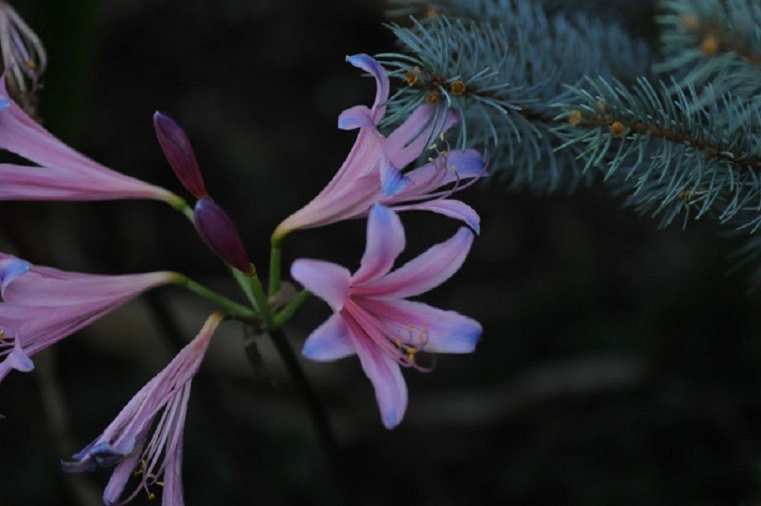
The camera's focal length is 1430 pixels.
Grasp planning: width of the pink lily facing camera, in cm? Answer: 7.2 centimetres
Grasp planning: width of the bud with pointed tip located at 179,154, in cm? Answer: 1.0 centimetres
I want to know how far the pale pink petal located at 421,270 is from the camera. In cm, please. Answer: 49.4 centimetres
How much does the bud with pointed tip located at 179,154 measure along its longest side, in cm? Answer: 3.5 centimetres
